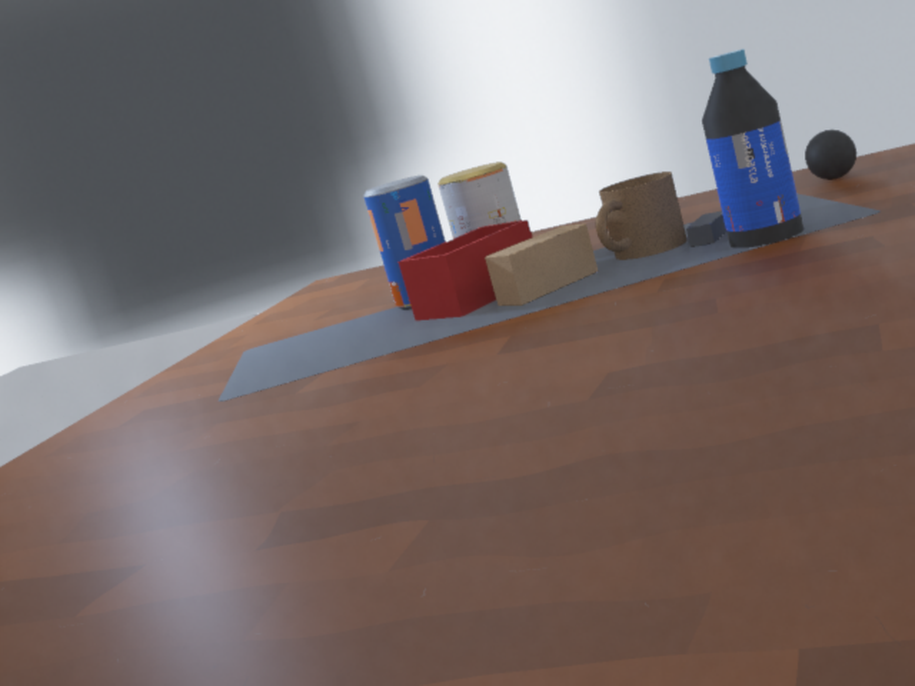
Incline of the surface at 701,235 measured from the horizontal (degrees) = 90
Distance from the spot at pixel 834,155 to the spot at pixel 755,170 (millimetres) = 251
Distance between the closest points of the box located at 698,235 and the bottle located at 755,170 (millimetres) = 20
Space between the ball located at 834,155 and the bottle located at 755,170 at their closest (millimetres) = 186
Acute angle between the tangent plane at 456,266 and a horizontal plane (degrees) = 89
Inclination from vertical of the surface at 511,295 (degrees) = 1
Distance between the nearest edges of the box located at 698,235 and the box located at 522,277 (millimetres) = 86
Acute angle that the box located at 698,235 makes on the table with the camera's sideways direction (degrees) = 63
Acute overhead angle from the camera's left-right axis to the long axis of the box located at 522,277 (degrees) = 39
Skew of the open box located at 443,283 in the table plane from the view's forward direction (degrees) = 45
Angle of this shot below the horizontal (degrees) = 12
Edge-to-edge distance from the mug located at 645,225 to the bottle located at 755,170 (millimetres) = 62
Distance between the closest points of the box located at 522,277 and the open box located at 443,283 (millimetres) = 23
